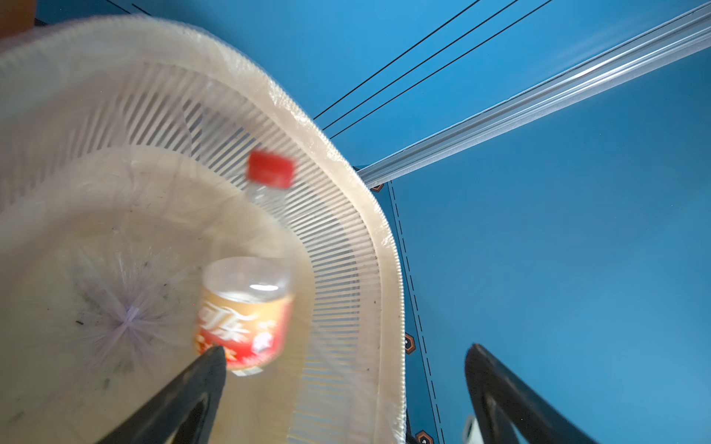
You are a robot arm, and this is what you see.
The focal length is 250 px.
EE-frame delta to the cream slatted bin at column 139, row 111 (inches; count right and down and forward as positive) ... [-4.8, -2.9, 4.0]
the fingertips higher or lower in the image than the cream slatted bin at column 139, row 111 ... lower
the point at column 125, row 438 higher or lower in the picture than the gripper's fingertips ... lower
